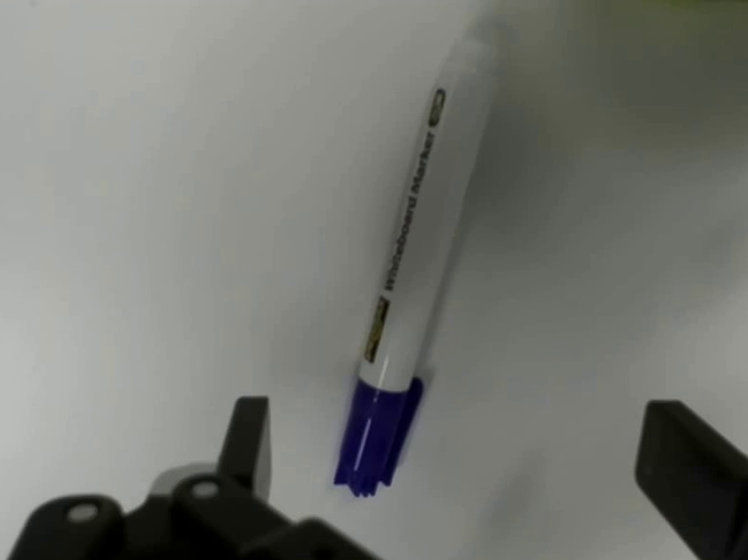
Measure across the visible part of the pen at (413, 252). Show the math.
Real span ~ 1.7 cm
Endpoints: (391, 248), (450, 261)
Span in pixels = sqrt((450 - 391)**2 + (261 - 248)**2) = 60 px
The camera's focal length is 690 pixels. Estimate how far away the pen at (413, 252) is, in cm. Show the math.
Distance = focal length * real span / span in pixels = 690 * 1.7 / 60 = 19.6 cm
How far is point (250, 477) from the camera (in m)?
0.125
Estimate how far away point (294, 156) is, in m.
0.190
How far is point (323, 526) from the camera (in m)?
0.099
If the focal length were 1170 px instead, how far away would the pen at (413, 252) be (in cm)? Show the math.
Distance = focal length * real span / span in pixels = 1170 * 1.7 / 60 = 33.1 cm
